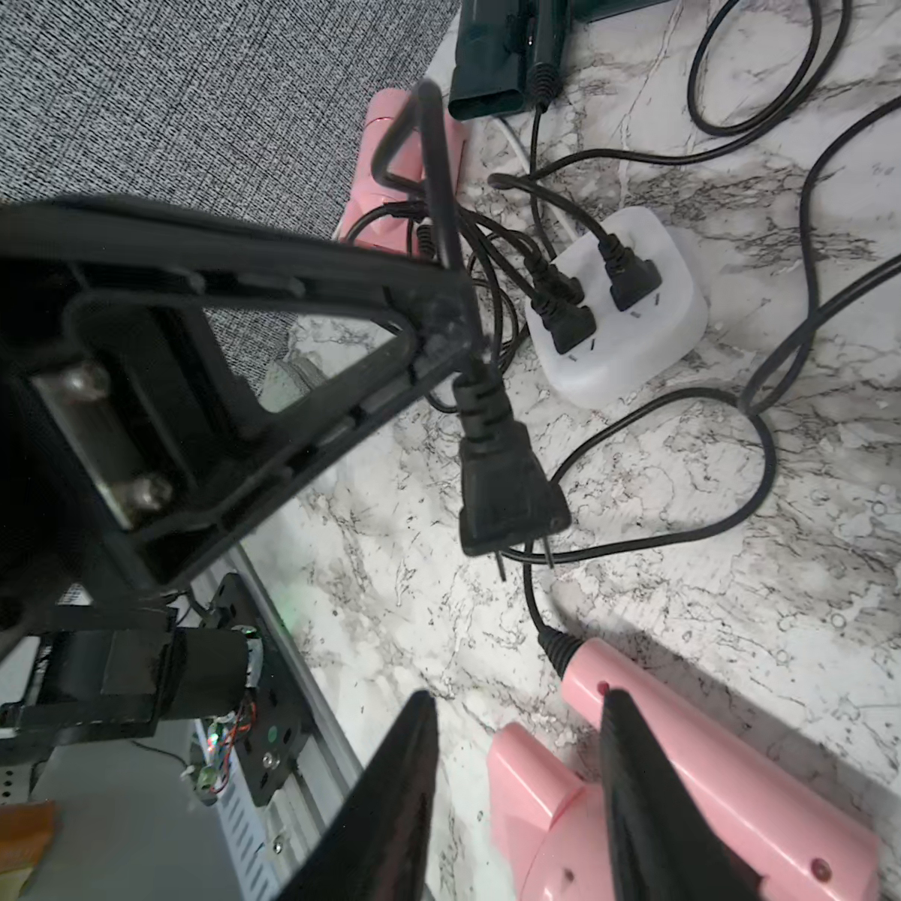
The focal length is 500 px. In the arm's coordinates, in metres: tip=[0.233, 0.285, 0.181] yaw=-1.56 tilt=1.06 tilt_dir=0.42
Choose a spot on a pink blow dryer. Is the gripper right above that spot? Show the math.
Pink blow dryer: pixel (728, 784)
Spot straight below the gripper: (749, 718)
Offset right in the picture: about -0.003 m
Offset up in the picture: about -0.021 m
Picture right, in the arm's axes = (cos(yaw), sin(yaw)) = (cos(-1.56), sin(-1.56)) = (0.011, -1.000)
Picture up, in the arm's axes = (-sin(yaw), cos(yaw)) = (1.000, 0.011)
Move = offset right * picture right + offset up * picture up = -0.003 * (0.011, -1.000) + (-0.021) * (1.000, 0.011) = (-0.021, 0.003) m
Target = tip + move = (0.233, 0.285) + (-0.021, 0.003) = (0.212, 0.288) m
Distance to move = sqrt((-0.021)^2 + 0.003^2) = 0.021 m
Lined up (within 0.02 m)? 0.021 >= 0.02, so no
